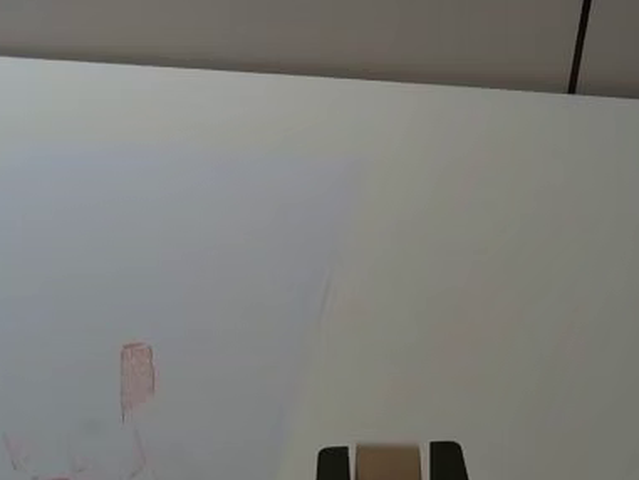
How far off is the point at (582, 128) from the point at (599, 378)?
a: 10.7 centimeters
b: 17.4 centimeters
b

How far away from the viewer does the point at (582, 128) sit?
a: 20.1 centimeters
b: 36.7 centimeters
b

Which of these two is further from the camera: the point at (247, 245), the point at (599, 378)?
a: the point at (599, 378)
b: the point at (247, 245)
b

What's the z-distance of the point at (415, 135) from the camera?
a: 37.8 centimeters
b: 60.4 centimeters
a

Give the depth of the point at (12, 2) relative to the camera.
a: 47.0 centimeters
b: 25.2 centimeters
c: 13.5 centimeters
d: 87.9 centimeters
a

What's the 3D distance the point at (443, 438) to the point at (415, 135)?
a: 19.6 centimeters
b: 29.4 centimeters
a

